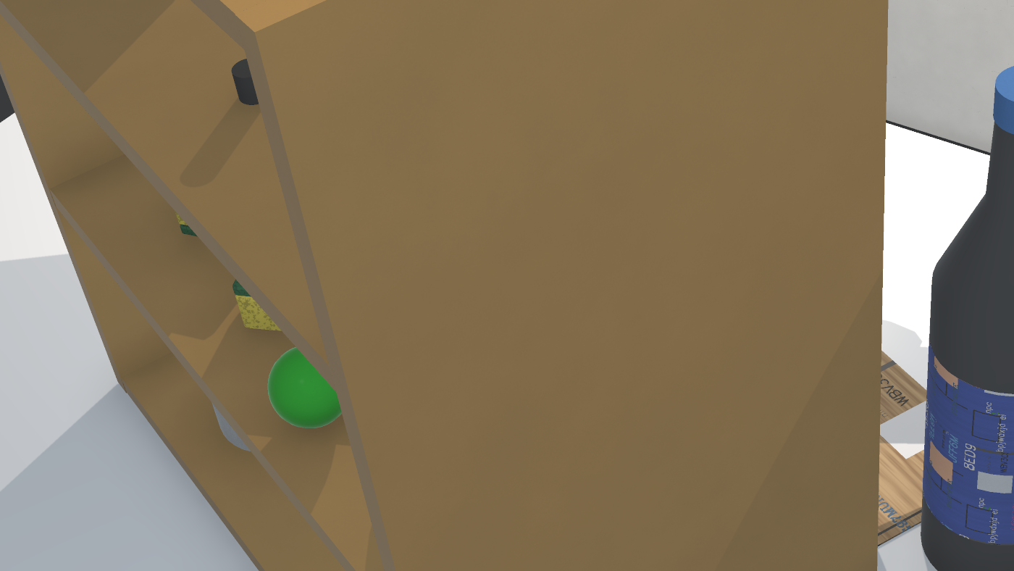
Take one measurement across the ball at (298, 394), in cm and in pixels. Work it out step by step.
Physical size: about 3.7 cm
Opposite edges: (273, 365), (326, 425)
Size in pixels = sqrt((326 - 273)^2 + (425 - 365)^2) = 80 px
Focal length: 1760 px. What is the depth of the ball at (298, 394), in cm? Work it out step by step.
Depth = focal length * physical size / size in pixels = 1760 * 3.7 / 80 = 81.4 cm
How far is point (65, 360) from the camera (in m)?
1.163
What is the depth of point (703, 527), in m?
0.817
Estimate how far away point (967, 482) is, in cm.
88.1
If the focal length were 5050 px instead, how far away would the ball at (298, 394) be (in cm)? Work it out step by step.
Depth = focal length * physical size / size in pixels = 5050 * 3.7 / 80 = 233.6 cm
